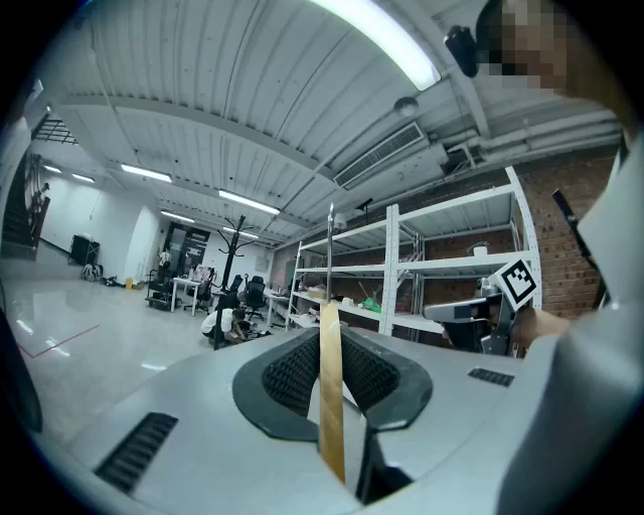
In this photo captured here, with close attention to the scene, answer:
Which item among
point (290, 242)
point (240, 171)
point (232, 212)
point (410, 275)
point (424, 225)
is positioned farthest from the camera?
point (290, 242)

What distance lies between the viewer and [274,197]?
3.118m

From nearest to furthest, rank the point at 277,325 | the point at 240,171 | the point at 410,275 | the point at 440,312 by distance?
the point at 440,312, the point at 410,275, the point at 240,171, the point at 277,325

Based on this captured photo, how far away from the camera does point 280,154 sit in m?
1.663

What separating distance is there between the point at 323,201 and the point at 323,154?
1212 mm

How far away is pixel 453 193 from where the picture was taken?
4.474 ft

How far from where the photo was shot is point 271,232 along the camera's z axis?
5.546 m

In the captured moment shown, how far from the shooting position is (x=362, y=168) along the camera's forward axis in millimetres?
1685

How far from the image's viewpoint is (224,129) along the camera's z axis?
1256 millimetres

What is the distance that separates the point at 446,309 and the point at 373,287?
1.986 metres

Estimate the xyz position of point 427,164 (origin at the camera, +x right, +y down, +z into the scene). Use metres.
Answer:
(1.097, -0.977, 1.301)

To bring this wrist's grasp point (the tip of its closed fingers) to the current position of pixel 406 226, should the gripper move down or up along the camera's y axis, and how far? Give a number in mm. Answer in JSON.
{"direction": "up", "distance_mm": 334}

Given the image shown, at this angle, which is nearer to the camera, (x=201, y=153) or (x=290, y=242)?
(x=201, y=153)

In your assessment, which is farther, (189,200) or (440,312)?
(189,200)

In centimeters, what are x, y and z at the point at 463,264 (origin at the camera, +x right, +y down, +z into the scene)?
(93.1, 5.9, 81.0)

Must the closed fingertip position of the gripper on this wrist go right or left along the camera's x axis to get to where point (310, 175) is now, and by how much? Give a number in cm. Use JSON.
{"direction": "left", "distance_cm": 22.2}

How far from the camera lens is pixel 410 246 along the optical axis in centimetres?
172.5

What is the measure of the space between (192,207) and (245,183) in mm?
3069

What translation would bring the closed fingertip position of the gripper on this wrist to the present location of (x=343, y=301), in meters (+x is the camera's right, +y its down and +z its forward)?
(0.211, 0.480, 1.596)

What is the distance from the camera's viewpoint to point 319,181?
2438mm

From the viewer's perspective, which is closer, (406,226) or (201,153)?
(406,226)

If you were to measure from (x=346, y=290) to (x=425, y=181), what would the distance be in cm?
197.5

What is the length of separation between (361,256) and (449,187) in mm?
1554

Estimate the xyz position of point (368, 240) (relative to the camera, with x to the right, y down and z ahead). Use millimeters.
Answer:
(589, -194, 1977)

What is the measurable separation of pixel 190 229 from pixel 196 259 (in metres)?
1.275

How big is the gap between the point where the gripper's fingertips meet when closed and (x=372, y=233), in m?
1.707

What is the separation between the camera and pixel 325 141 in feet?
5.352
